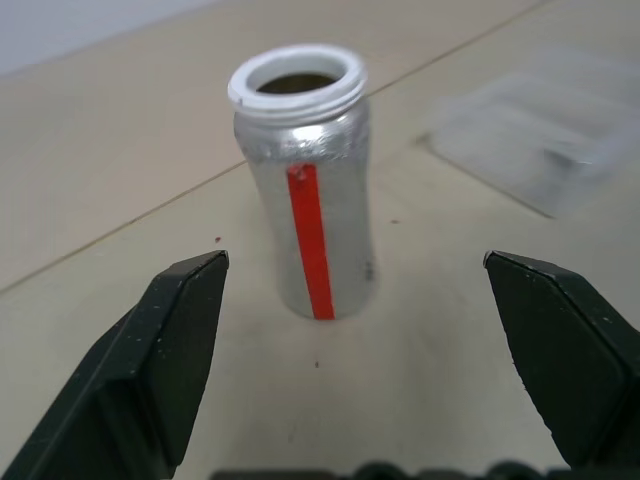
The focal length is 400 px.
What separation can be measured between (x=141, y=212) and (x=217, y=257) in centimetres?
18.8

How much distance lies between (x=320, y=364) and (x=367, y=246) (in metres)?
0.059

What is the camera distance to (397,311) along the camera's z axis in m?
0.183

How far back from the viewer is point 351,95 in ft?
0.410

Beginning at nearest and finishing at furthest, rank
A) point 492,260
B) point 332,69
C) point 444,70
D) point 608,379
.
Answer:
point 608,379 → point 492,260 → point 332,69 → point 444,70

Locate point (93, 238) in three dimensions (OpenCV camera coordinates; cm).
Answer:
(-14.4, -0.2, 24.7)

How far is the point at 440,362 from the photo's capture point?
16.2 centimetres

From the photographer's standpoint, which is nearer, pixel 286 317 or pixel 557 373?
pixel 557 373

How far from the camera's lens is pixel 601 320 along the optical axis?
0.067 meters

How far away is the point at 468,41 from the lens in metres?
0.389

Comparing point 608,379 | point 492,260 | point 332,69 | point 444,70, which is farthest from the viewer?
point 444,70

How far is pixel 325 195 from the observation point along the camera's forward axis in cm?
13.8

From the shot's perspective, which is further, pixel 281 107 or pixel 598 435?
pixel 281 107

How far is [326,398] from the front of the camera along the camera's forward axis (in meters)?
0.158

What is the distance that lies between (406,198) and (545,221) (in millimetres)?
76

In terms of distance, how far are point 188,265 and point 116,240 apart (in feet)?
0.600

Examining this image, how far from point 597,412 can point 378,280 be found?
0.134 metres

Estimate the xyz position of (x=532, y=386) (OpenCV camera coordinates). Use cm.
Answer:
(4.4, 3.0, 8.2)

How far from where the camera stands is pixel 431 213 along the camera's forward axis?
227 millimetres

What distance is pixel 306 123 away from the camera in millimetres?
124

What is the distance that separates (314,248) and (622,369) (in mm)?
104

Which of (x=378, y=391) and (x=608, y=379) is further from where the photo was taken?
(x=378, y=391)

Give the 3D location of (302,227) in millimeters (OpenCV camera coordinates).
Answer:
(-7, -5, 143)
